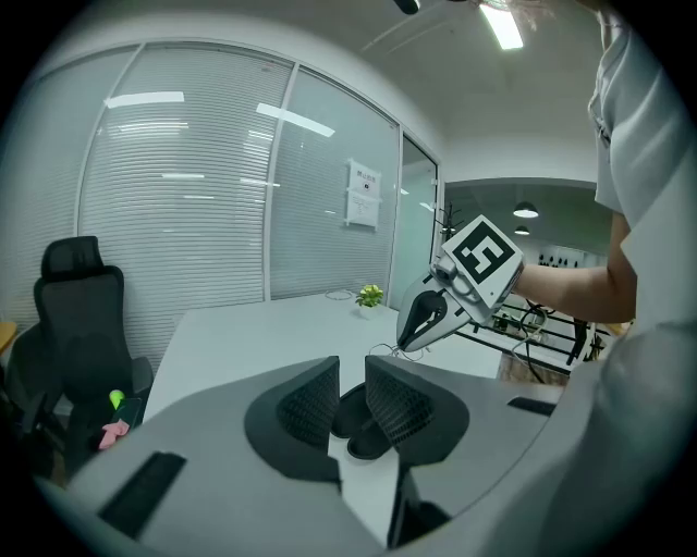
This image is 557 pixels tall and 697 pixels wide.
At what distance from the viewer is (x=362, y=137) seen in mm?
1043

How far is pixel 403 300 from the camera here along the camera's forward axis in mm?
237

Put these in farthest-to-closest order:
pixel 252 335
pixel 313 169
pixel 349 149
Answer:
pixel 349 149 > pixel 313 169 > pixel 252 335

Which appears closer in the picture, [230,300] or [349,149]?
[230,300]

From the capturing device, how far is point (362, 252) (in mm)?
1258

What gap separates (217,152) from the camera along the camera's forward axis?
0.557m

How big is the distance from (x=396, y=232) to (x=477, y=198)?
2.021 m

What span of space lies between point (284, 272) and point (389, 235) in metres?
0.953

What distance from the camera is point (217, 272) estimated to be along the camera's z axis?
2.271 ft

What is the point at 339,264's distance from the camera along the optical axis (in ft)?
3.759

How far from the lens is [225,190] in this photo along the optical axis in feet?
2.101

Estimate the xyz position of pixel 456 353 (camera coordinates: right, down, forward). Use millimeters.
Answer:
(376, 265, 485)

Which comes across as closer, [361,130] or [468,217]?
[361,130]

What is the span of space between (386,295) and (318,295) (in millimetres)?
758

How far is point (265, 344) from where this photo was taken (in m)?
0.490

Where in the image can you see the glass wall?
(197, 164)

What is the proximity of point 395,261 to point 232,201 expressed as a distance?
1.429 meters

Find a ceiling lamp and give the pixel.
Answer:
(503,25)

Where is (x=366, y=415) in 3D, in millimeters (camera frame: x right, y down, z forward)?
(34, 269, 265)
